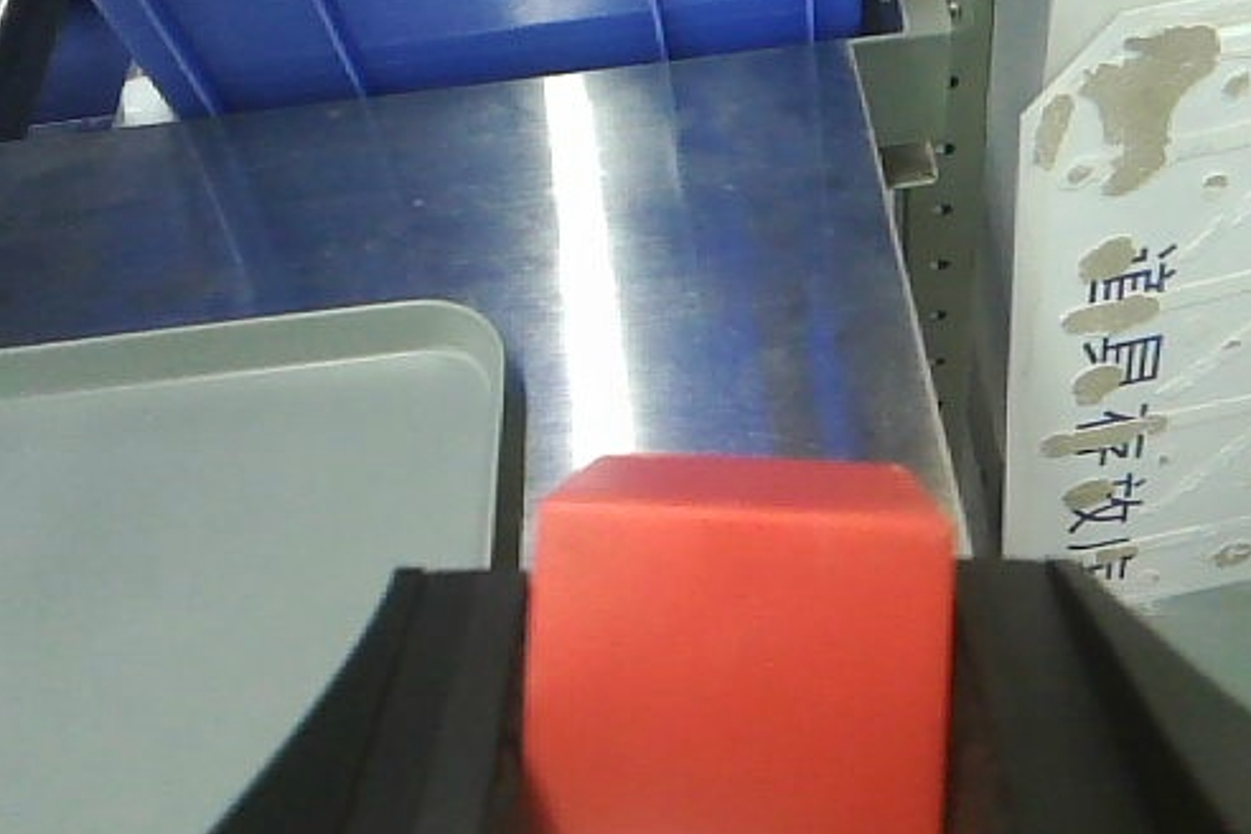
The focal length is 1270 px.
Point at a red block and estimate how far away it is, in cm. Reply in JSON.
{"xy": [738, 685], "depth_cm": 9.7}
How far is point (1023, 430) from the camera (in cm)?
99.6
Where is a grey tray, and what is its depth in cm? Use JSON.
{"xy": [176, 583], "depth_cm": 37.4}
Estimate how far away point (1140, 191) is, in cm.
85.2
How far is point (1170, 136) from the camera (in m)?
0.83
